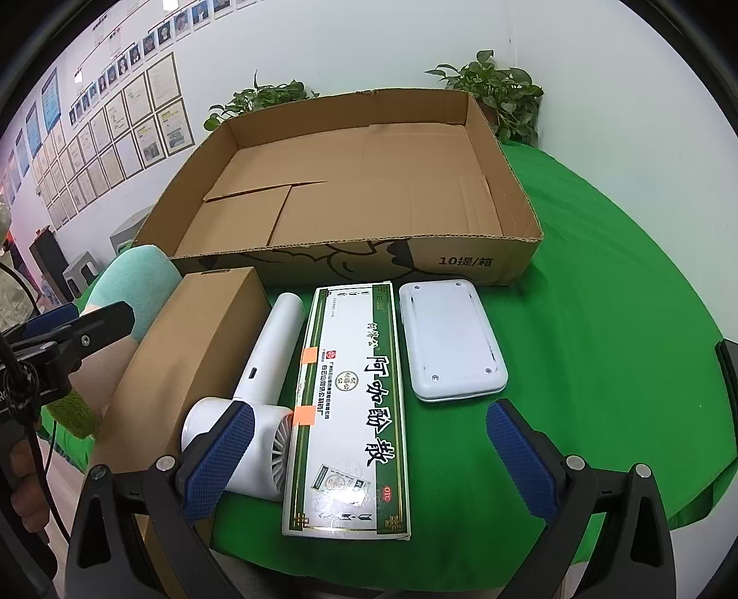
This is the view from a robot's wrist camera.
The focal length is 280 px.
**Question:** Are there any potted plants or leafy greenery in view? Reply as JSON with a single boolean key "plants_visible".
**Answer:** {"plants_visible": true}

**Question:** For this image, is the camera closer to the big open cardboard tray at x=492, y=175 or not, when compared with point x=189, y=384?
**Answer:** Nope

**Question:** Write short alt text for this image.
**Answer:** A gripper's open jaws face a row of boxes and small items in front of an open cardboard box on a green-covered table.

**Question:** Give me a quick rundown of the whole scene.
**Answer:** A table with a green cover holds an open, empty cardboard box, with a closed brown box, a white handheld fan-like device, a white and green medicine-style box and a flat white plastic item lined up in front of it. Leafy plants sit behind the box, and framed papers hang on the white wall to the left. Black gripper jaws with blue pads reach in from the bottom, and part of another gripper shows at the left edge.

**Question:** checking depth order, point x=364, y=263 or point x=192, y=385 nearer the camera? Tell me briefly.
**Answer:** Point x=192, y=385.

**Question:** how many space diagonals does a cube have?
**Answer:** A cube has four space diagonals, each joining a pair of opposite vertices through the centre.

